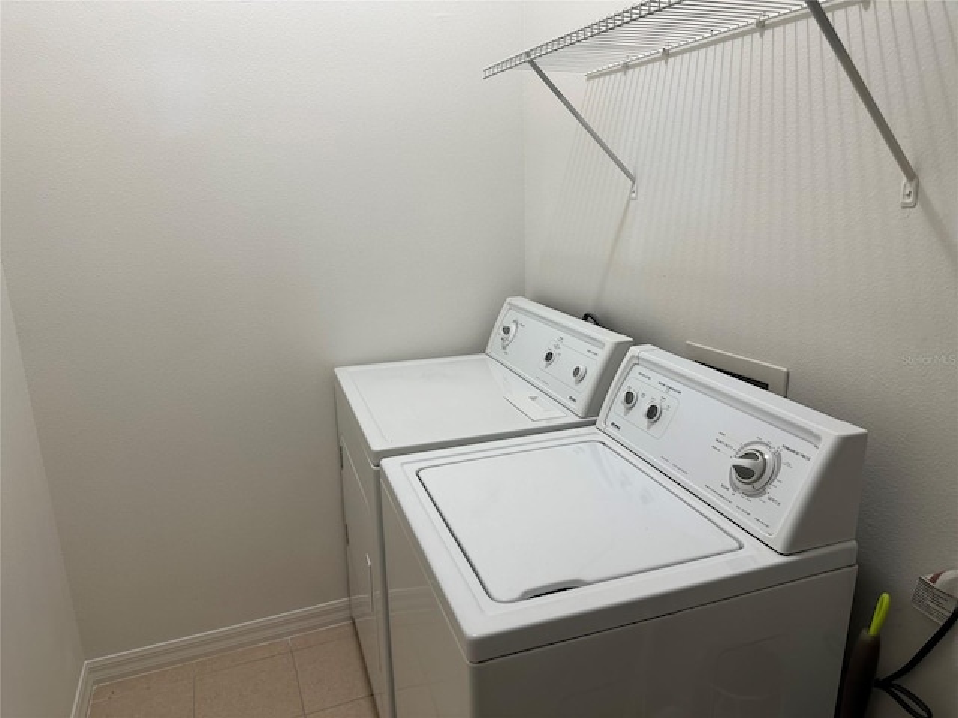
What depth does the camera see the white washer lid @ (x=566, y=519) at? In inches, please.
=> 53.7 inches
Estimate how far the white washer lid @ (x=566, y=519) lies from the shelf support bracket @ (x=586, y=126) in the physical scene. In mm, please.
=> 803 millimetres
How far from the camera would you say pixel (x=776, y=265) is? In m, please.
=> 1.461 metres
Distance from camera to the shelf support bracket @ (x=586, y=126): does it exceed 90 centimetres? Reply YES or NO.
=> YES
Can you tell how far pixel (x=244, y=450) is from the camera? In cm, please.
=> 220.0 centimetres
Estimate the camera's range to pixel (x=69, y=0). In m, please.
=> 1.823 metres
